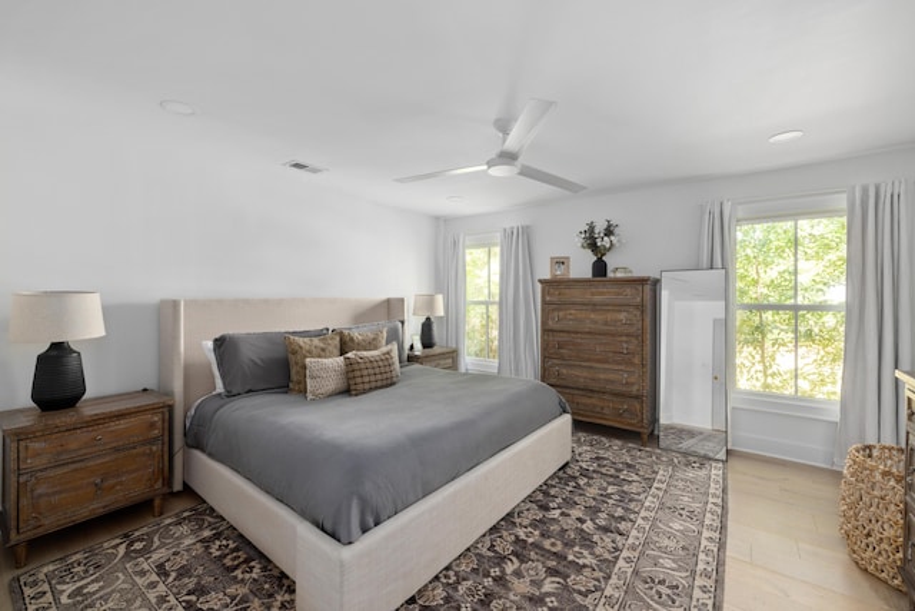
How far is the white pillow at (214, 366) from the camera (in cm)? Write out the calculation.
Edges: (206, 340), (219, 392)
Real span ≈ 39.9 cm
Span in pixels = √((219 − 206)² + (392 − 340)²) = 54 px
Focal length ≈ 410 px
Depth = focal length × real span ÷ span in pixels = 410 × 39.9 ÷ 54 = 302.9 cm
